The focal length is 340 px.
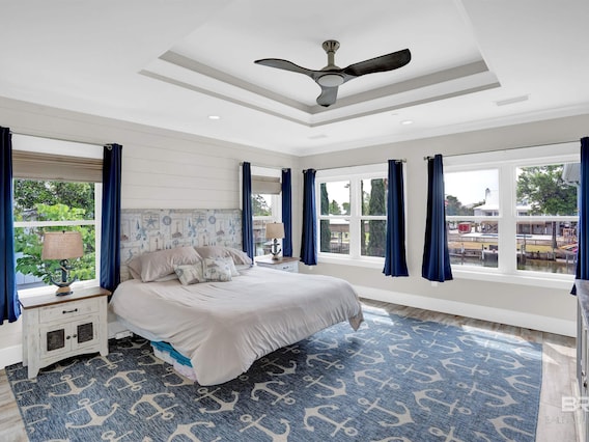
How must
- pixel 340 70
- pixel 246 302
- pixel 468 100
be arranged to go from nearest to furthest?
pixel 340 70, pixel 246 302, pixel 468 100

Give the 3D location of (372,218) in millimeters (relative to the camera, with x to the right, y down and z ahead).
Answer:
(1286, -43, 5633)

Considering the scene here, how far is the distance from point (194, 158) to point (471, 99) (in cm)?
341

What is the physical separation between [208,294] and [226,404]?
1.06 m

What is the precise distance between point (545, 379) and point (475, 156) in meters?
2.67

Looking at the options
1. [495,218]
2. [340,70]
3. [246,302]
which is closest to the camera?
[340,70]

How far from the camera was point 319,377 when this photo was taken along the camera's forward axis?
9.63ft

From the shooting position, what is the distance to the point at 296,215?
6309 mm

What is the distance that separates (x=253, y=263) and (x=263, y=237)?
660mm

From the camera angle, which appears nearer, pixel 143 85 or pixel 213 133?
pixel 143 85

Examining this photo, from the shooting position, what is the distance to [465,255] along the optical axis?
4705mm

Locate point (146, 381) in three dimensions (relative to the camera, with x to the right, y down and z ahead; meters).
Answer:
(-1.23, 1.34, 2.89)

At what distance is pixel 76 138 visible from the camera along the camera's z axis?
3.63m

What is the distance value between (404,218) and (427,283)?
0.99 m

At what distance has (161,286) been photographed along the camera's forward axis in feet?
11.7

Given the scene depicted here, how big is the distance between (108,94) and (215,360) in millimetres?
2723

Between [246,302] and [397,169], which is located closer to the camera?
[246,302]

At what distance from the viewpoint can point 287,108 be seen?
4028 mm

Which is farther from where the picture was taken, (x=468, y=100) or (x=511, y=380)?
(x=468, y=100)

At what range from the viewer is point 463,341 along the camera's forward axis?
3700 millimetres

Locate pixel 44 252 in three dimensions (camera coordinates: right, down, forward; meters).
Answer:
(-2.20, 0.28, 3.06)

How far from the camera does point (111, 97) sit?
346cm

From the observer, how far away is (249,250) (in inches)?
204
